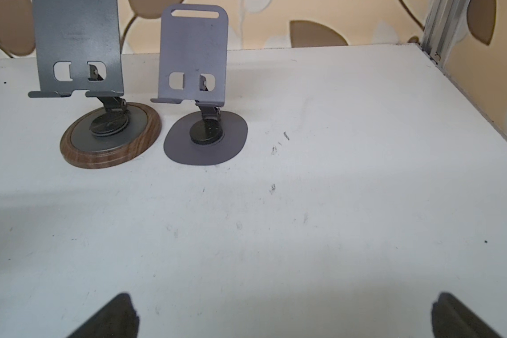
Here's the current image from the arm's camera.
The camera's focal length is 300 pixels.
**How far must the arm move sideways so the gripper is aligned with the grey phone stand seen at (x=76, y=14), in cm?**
left: 17.2

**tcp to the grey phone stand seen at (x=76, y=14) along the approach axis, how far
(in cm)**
20.5

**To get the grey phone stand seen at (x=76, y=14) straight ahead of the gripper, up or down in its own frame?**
up

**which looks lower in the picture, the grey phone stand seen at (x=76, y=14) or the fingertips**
the fingertips

